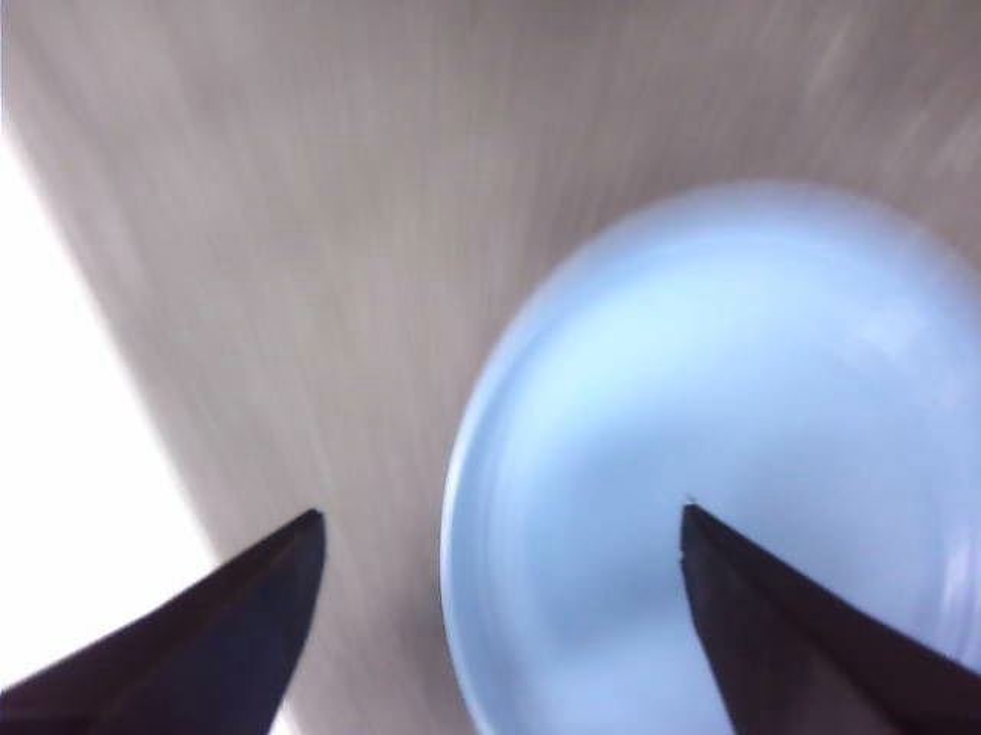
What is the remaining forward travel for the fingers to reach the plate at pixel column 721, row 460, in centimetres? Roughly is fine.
Estimated 9 cm.

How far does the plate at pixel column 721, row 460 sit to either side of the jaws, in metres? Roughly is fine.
Just about 0.07 m right.

